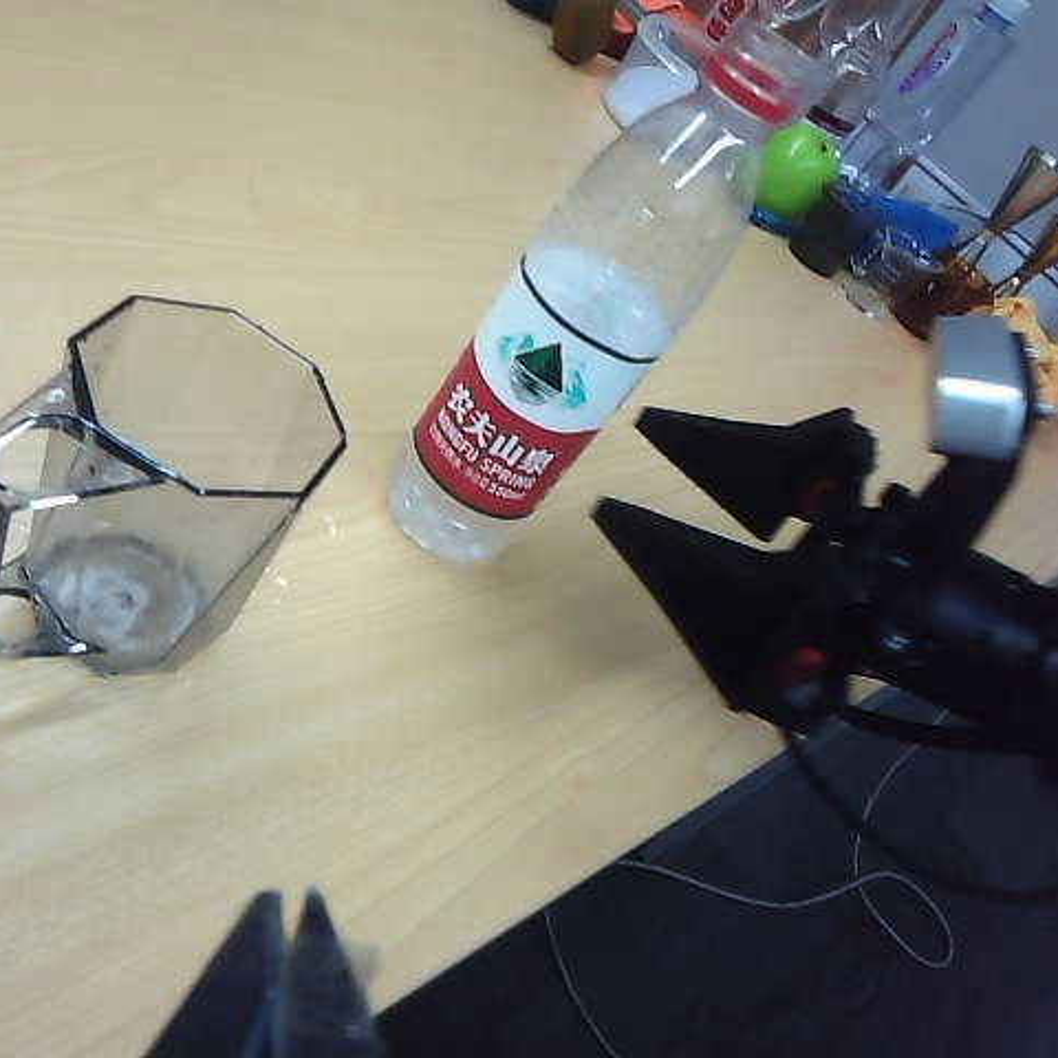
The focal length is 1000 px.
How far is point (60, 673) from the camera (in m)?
0.325
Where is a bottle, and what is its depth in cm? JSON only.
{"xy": [589, 298], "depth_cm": 33.1}
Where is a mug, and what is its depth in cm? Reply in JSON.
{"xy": [137, 492], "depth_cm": 25.9}
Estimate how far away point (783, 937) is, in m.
1.416
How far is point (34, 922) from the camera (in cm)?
27.3
